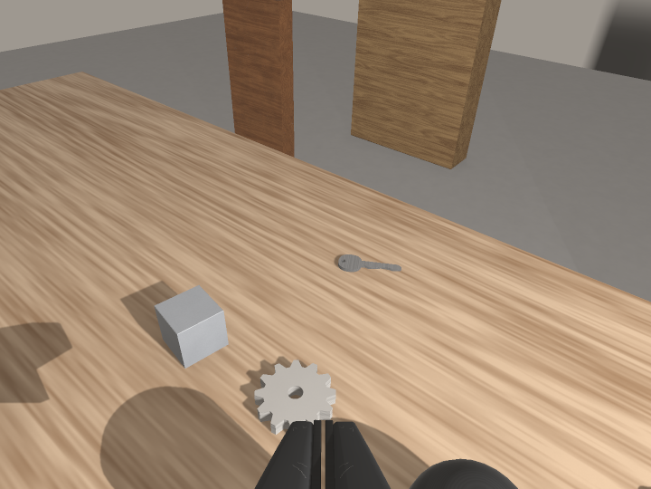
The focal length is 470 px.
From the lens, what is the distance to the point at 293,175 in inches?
20.09

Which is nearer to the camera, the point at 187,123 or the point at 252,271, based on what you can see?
the point at 252,271

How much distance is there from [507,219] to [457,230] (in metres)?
1.703

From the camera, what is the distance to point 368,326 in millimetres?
333

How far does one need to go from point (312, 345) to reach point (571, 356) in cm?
17.5

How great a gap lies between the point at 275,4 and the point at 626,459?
1.874 meters

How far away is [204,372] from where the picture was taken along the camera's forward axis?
297 mm

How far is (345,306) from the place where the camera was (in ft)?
1.143

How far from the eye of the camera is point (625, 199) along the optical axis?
7.098 ft

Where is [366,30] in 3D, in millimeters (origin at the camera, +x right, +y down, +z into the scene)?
(203, -1054, 2305)

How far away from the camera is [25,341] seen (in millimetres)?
313

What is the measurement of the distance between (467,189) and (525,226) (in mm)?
348

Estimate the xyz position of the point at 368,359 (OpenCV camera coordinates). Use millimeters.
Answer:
(28, 76, 309)

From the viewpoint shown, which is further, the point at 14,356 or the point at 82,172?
the point at 82,172

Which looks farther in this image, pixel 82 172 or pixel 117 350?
pixel 82 172

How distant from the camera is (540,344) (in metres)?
0.323

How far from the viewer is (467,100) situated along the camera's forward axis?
216.3 cm
